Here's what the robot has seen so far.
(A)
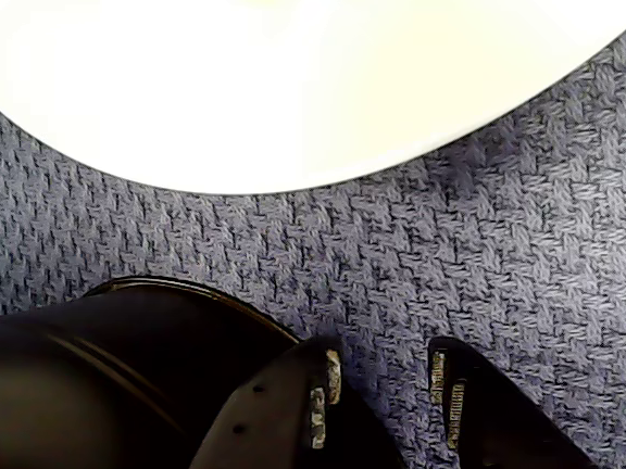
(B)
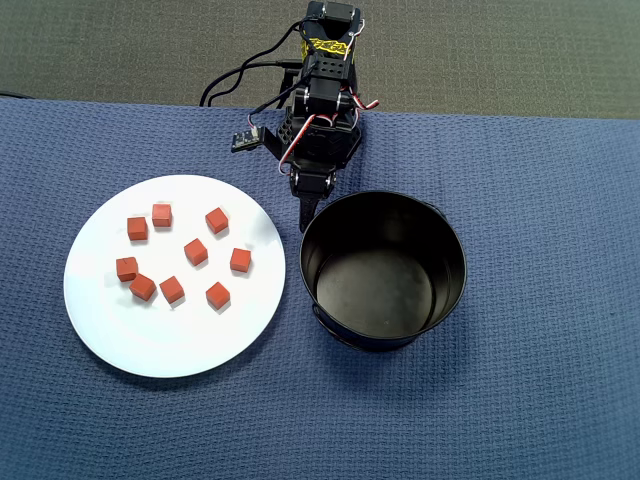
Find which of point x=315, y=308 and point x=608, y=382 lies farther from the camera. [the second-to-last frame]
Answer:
point x=315, y=308
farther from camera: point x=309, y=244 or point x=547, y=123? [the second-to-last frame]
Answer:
point x=309, y=244
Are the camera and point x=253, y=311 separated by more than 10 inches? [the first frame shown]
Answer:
no
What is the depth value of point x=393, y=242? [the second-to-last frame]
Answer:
roughly 5.3 inches
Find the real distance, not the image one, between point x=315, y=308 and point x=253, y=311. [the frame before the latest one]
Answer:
roughly 0.7 inches
